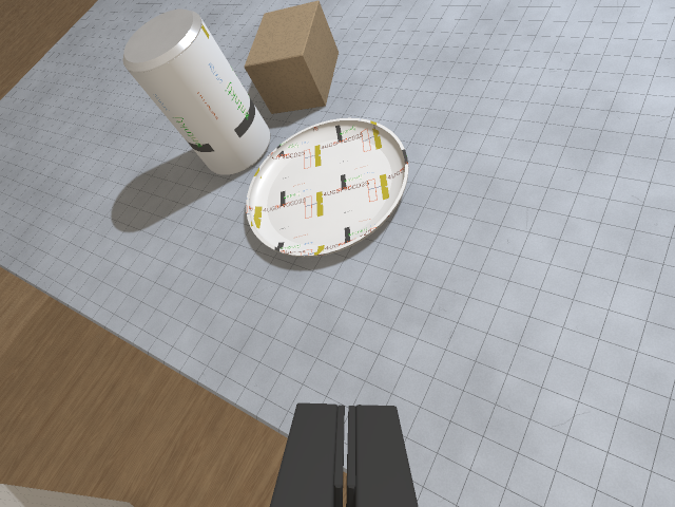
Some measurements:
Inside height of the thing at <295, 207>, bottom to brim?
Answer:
~0.9 cm.
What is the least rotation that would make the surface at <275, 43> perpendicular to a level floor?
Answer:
~90°.
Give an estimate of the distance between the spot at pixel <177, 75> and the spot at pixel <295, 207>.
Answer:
~12.7 cm.
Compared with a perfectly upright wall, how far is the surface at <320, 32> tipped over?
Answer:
~0°.
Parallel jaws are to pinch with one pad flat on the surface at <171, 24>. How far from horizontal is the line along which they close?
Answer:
~90°.
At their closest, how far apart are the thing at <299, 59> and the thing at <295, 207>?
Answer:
~3.3 cm.
